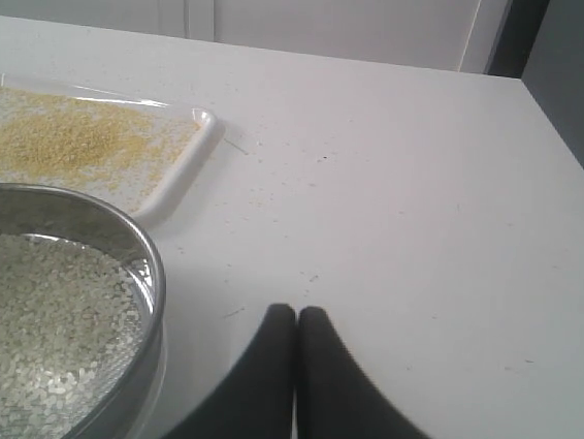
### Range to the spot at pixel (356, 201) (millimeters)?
454 millimeters

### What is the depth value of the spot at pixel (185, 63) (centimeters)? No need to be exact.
65 centimeters

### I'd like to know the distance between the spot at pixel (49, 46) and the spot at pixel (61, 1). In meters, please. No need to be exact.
0.32 meters

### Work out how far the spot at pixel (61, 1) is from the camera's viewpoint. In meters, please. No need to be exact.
0.92 meters

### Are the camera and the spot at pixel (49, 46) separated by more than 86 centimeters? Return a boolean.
false

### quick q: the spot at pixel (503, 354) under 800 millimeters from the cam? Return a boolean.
true

